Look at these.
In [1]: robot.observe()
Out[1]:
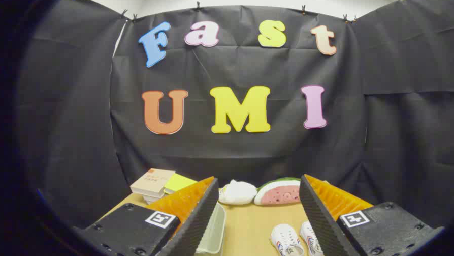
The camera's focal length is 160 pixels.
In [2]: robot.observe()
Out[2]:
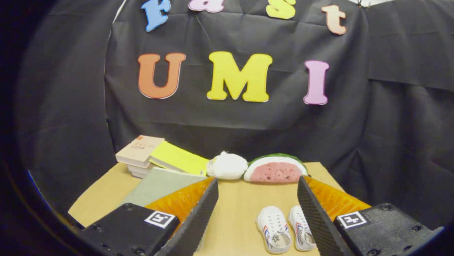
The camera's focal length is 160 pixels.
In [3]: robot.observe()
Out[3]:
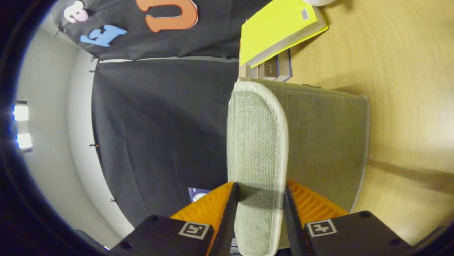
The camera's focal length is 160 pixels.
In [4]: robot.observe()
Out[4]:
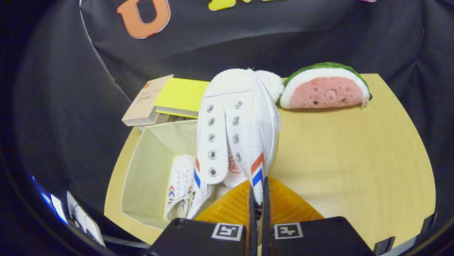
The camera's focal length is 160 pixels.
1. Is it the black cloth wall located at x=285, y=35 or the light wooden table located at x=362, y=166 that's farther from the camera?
The black cloth wall
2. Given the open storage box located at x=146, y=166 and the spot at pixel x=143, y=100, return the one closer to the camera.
The open storage box located at x=146, y=166
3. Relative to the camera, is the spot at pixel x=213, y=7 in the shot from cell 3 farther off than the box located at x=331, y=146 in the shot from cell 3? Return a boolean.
True
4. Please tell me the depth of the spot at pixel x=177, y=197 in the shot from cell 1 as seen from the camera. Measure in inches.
4.5 inches
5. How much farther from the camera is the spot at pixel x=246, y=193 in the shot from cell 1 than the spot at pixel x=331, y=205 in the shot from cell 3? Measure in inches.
24.1 inches
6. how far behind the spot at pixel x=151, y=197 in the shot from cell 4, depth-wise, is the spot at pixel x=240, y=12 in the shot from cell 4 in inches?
4.3 inches
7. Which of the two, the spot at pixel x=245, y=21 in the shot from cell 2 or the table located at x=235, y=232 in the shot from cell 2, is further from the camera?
The spot at pixel x=245, y=21 in the shot from cell 2
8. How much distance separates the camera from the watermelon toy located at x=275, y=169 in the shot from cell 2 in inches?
25.8 inches
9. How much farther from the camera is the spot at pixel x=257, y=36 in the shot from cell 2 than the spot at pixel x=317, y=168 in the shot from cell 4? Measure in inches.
17.0 inches
